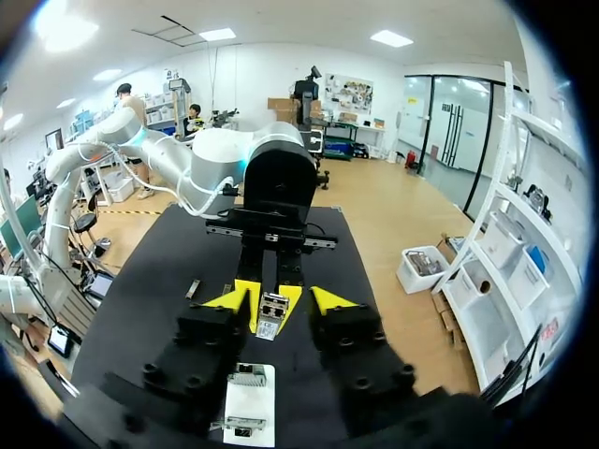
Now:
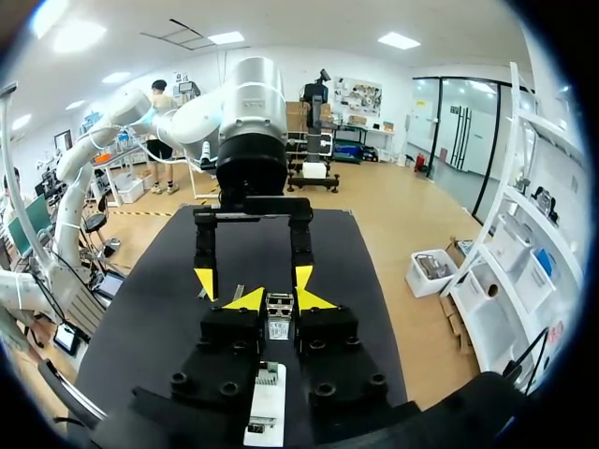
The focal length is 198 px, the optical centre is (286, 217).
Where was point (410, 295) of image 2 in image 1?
[401, 291]
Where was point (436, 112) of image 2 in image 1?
[428, 110]
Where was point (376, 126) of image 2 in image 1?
[367, 123]
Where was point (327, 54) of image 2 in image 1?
[319, 51]
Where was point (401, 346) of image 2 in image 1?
[392, 343]
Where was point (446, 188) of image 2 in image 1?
[437, 185]
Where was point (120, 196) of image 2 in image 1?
[110, 195]
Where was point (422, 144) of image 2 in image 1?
[413, 141]
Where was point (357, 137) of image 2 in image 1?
[348, 133]
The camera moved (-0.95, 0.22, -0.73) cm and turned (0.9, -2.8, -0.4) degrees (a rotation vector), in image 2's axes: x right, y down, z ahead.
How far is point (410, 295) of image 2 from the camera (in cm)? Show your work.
Same point in image 1: (401, 291)
Lens distortion: too large to triangulate
Estimated depth ~ 116.8 cm
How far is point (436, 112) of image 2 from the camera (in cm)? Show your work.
Same point in image 1: (428, 110)
Lens distortion: too large to triangulate
Estimated depth ~ 239.7 cm
